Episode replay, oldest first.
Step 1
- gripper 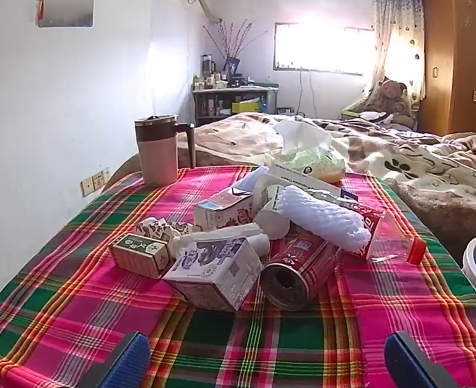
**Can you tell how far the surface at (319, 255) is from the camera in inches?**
9.3

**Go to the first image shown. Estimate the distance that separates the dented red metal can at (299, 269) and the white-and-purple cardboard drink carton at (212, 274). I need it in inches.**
2.7

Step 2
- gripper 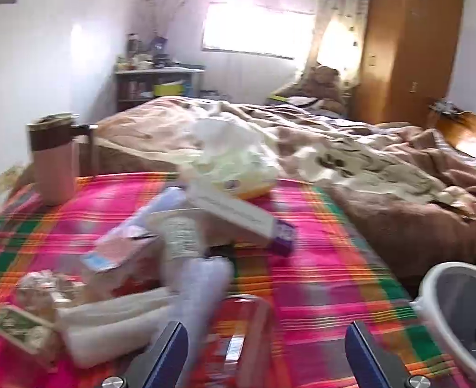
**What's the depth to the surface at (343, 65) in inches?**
93.5

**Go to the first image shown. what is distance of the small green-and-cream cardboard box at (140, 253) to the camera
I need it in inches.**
10.9

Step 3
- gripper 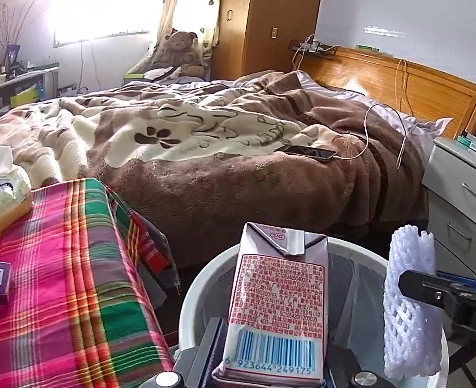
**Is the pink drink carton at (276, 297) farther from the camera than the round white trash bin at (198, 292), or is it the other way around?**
round white trash bin

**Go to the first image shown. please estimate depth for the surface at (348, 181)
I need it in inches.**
21.3

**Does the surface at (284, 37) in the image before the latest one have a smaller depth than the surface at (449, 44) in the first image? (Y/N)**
N.

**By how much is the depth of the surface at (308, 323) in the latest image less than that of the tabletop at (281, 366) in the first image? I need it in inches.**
3.5

